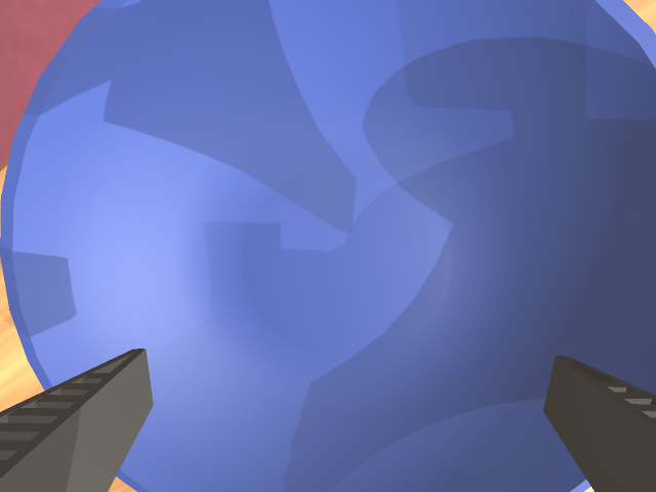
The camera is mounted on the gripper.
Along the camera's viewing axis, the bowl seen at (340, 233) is 4.9 in out.
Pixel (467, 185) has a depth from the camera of 4.6 in.
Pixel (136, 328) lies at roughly 4.7 in from the camera.
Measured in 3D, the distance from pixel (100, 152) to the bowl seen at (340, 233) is 2.8 in.
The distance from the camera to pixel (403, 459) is 5.2 in.
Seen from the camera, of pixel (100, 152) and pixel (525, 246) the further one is pixel (525, 246).
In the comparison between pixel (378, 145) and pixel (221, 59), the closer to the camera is pixel (221, 59).
